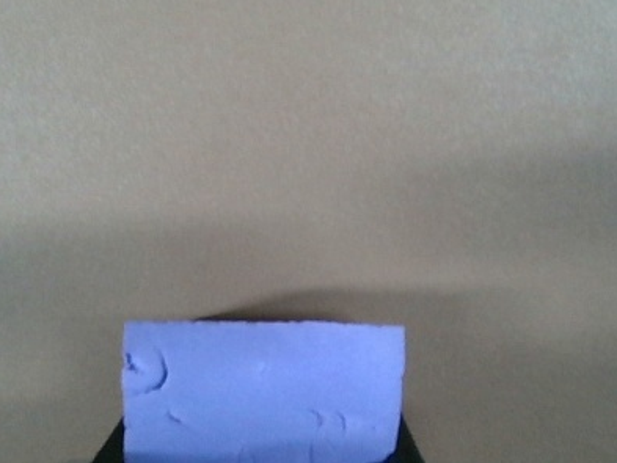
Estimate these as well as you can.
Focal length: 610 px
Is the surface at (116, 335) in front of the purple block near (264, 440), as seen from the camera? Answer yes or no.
No
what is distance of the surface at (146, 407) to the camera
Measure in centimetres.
12.4 cm
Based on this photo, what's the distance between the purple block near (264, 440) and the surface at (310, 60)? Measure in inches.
4.0 in
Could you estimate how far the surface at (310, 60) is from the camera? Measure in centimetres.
17.1 cm
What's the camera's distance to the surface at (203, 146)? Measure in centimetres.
17.5 cm
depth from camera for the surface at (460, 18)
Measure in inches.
6.6 in
